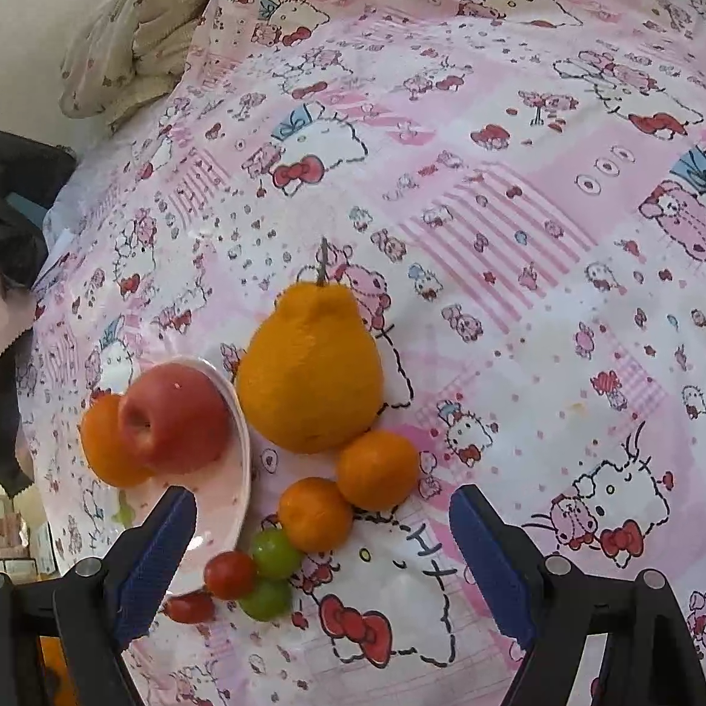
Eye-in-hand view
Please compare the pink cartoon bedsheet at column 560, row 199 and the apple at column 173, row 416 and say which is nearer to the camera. pink cartoon bedsheet
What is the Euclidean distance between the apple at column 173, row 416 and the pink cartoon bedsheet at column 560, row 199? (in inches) 11.2
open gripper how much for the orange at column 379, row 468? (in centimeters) 4.5
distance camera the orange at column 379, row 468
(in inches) 7.2
